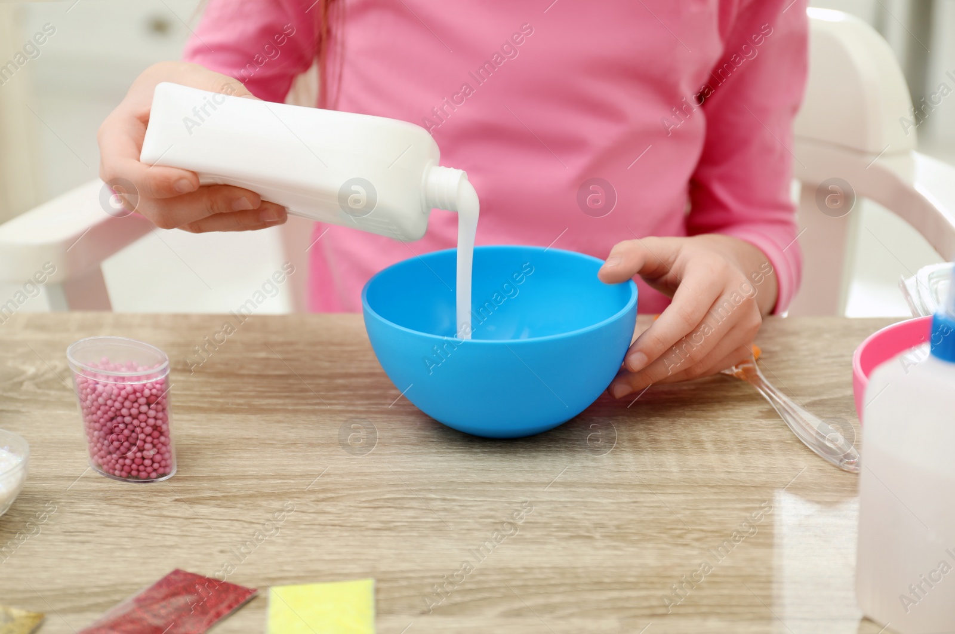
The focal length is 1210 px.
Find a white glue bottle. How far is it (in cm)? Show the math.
Location: (317, 165)
Edge pixels: (151, 111), (475, 219)
Apparent size = √((475 − 151)² + (219 − 111)²) = 342 px
Physical size ≈ 15.5 cm
Distance from the camera = focal length × physical size / apparent size = 1210 × 15.5 / 342 = 54.8 cm
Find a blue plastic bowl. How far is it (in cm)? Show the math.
Location: (509, 340)
Edge pixels: (367, 334), (630, 338)
Apparent size = √((630 − 367)² + (338 − 334)²) = 263 px
Physical size ≈ 12.4 cm
Distance from the camera = focal length × physical size / apparent size = 1210 × 12.4 / 263 = 57.0 cm
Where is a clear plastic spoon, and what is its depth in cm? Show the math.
Location: (801, 420)
Edge pixels: (736, 365), (858, 470)
Apparent size = √((858 − 736)² + (470 − 365)²) = 161 px
Physical size ≈ 7.8 cm
Distance from the camera = focal length × physical size / apparent size = 1210 × 7.8 / 161 = 58.6 cm
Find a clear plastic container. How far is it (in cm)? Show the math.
Location: (123, 408)
Edge pixels: (104, 337), (146, 480)
Apparent size = √((146 − 104)² + (480 − 337)²) = 149 px
Physical size ≈ 6.8 cm
Distance from the camera = focal length × physical size / apparent size = 1210 × 6.8 / 149 = 55.2 cm
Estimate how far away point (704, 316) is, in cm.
61.9
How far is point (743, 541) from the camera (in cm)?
51.6
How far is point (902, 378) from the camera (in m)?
0.439
